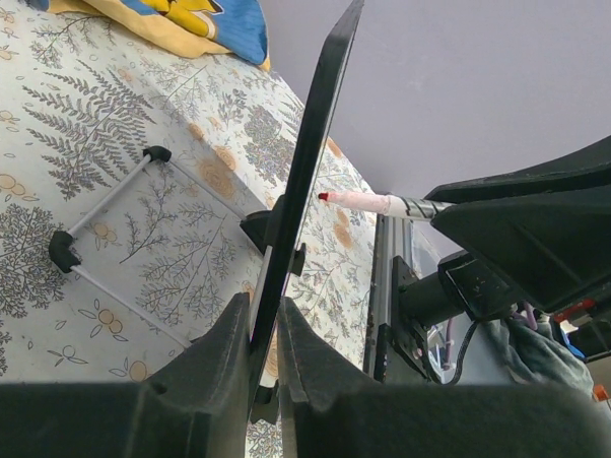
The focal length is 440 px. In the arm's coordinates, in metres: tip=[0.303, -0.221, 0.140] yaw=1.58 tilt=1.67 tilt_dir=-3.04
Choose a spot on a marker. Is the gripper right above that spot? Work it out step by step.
Marker: at (372, 203)
Where the gripper would land: (85, 426)
Offset right in the image ≈ 0.038 m
Offset up in the image ≈ 0.065 m
Image right, in the arm's axes = (cos(yaw), sin(yaw)) = (cos(1.58), sin(1.58)) = (-0.009, 1.000)
Image up, in the arm's axes = (-sin(yaw), cos(yaw)) = (-1.000, -0.009)
Move = offset right × image right + offset up × image up = 0.038 × (-0.009, 1.000) + 0.065 × (-1.000, -0.009) = (-0.065, 0.037) m
Goal = tip + move = (0.303, -0.221) + (-0.065, 0.037) = (0.238, -0.184) m
Length of the move = √((-0.065)² + 0.037²) = 0.075 m
Lined up (within 0.02 m)? 0.075 ≥ 0.02, so no
